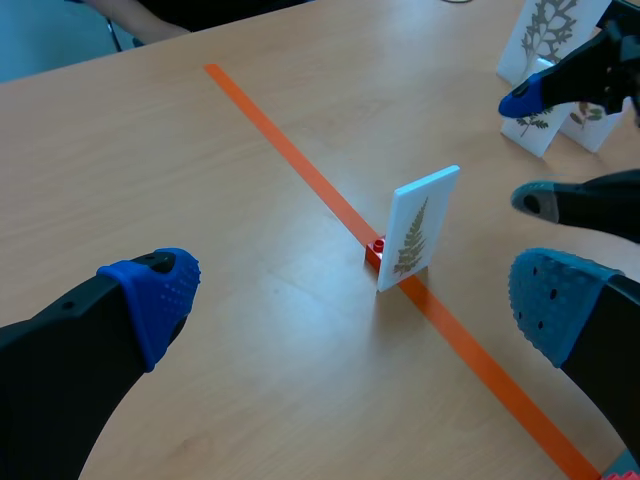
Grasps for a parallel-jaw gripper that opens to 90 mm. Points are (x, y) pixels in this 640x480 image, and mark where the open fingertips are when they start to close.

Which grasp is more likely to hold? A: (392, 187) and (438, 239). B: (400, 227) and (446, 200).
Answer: A

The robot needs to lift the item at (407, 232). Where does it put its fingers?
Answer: [[378, 240], [463, 187]]

